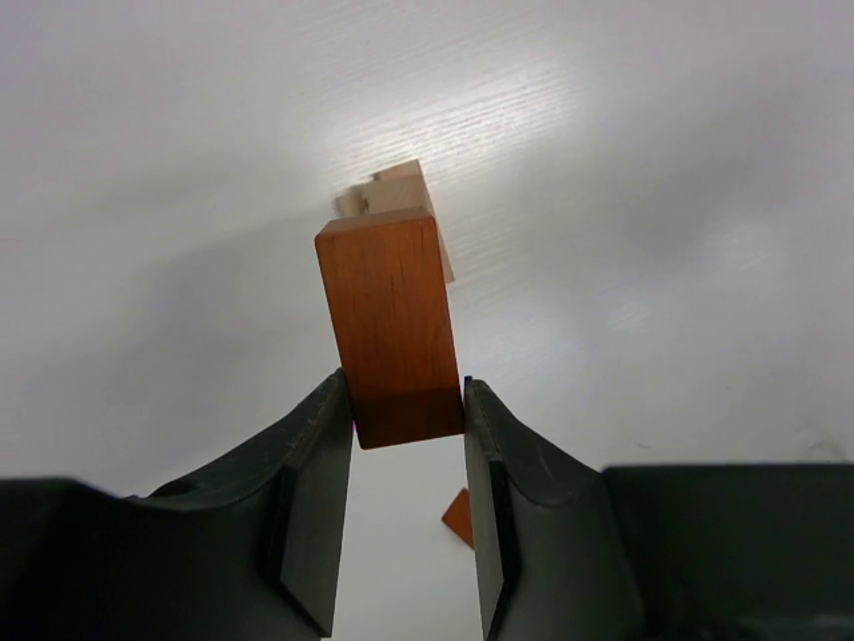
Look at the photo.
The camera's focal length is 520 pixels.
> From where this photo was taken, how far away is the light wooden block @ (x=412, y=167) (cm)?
approximately 30.2 centimeters
